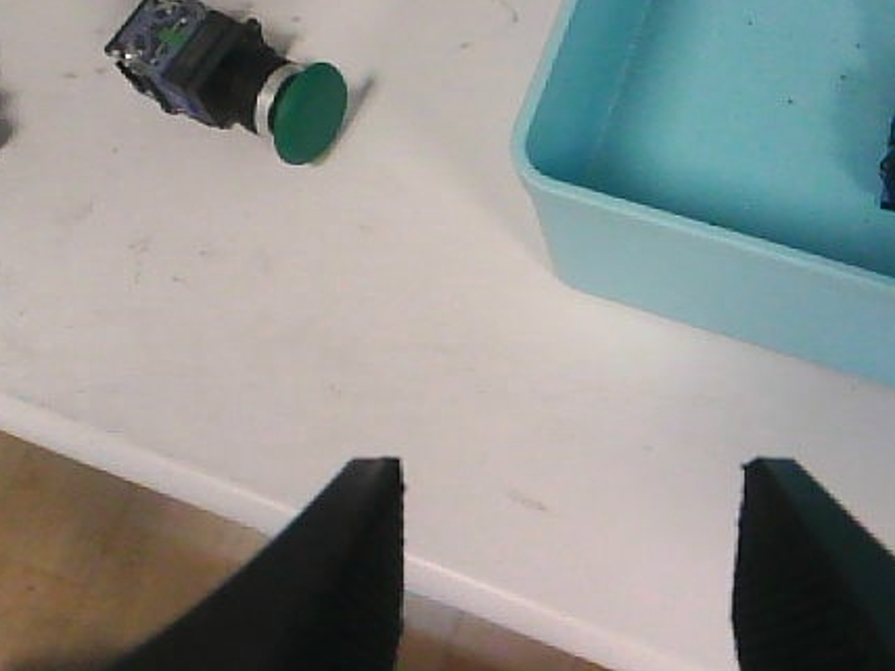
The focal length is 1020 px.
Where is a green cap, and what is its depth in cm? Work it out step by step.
Position in the image: (308, 111)
Edge pixels: (291, 163), (324, 62)
Size in pixels = sqrt((324 - 291)^2 + (163 - 62)^2) = 106 px
True size: about 3.7 cm
Depth = focal length * true size / size in pixels = 1020 * 3.7 / 106 = 35.6 cm
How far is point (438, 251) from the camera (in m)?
0.366
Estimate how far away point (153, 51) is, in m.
0.356
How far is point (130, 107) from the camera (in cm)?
38.2
